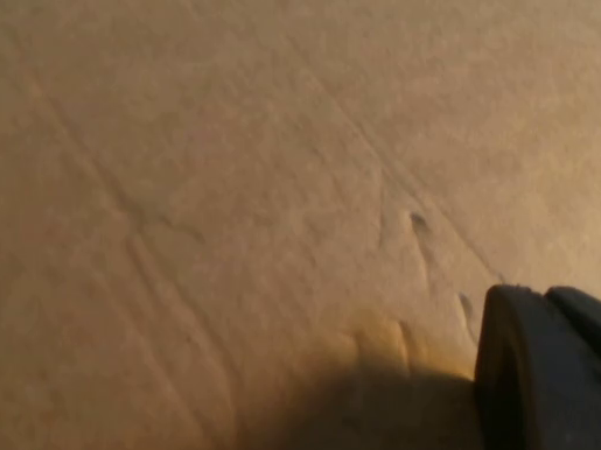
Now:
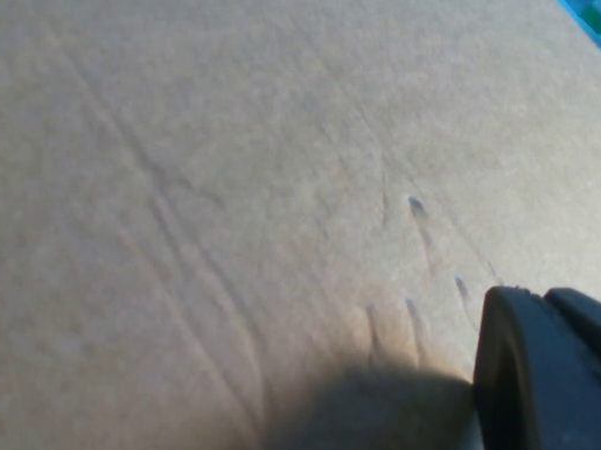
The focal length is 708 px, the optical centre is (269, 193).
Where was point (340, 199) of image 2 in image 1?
[331, 222]
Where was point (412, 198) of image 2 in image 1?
[414, 214]
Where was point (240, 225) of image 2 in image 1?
[220, 258]
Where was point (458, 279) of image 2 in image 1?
[462, 296]
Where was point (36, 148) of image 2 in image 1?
[13, 200]
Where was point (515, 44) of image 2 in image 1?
[549, 32]
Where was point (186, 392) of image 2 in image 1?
[153, 432]
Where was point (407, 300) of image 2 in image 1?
[402, 323]
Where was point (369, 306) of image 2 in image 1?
[358, 332]
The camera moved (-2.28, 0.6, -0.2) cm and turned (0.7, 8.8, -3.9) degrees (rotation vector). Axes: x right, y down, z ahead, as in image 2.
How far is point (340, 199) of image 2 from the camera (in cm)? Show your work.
Match in image 1: (331, 222)
Lens distortion: small
With the camera's turn undone = (331, 222) rotated by (-0.7, -8.8, 3.9) degrees = (220, 231)
Shift in x = 220 − 340 = -120 px
Pixels from centre = 220 − 269 = -49 px
Depth = (focal length × move right − pixels from centre × move ahead) ÷ shift = (708 × (-2.28) − (-49) × (-0.2)) ÷ (-120) = (-1614.24 − 9.8) ÷ (-120) = -1624.04 ÷ (-120) = 13.5 cm
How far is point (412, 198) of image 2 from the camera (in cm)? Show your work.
Match in image 1: (414, 214)
Lens distortion: small
With the camera's turn undone = (414, 214) rotated by (-0.7, -8.8, 3.9) degrees = (301, 228)
Shift in x = 301 − 412 = -111 px
Pixels from centre = 301 − 269 = 32 px
Depth = (focal length × move right − pixels from centre × move ahead) ÷ shift = (708 × (-2.28) − 32 × (-0.2)) ÷ (-111) = (-1614.24 − (-6.4)) ÷ (-111) = -1607.84 ÷ (-111) = 14.5 cm
